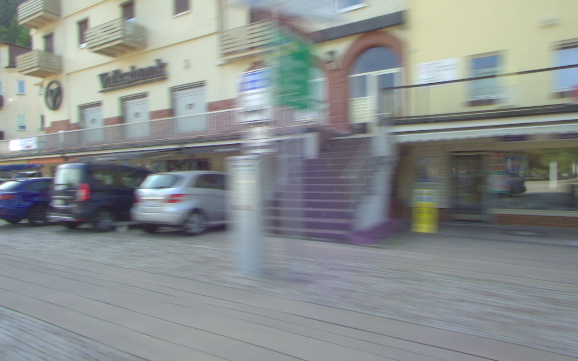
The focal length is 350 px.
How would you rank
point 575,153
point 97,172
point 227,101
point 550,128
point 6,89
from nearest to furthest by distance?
point 550,128, point 97,172, point 575,153, point 227,101, point 6,89

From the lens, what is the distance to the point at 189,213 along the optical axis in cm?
843

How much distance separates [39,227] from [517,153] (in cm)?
1430

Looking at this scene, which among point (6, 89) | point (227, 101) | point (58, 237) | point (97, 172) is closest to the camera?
point (58, 237)

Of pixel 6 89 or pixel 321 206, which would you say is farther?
pixel 6 89

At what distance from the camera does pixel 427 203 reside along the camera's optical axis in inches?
373

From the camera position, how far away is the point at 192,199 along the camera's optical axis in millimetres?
8562

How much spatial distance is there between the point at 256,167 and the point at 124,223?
19.6 feet

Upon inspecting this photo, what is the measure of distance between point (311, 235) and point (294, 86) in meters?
3.61

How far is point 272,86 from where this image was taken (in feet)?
14.2

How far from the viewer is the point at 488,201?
10.5m

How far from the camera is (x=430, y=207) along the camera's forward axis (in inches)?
371

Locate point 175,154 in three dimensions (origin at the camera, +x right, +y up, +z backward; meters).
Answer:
(-4.52, 1.00, -14.20)

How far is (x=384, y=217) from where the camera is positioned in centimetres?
937

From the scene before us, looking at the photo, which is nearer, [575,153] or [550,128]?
[550,128]

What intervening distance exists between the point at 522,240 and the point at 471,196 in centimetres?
324

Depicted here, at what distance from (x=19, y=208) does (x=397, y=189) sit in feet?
38.1

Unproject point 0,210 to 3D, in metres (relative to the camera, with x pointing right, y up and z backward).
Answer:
(-7.96, -0.79, -9.99)

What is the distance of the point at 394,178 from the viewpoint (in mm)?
12252

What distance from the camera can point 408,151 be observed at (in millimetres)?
11671

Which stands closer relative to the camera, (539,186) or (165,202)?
(165,202)

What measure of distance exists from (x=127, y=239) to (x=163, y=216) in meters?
0.95

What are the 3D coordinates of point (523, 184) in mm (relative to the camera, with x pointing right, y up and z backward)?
(7287, -125, -10756)
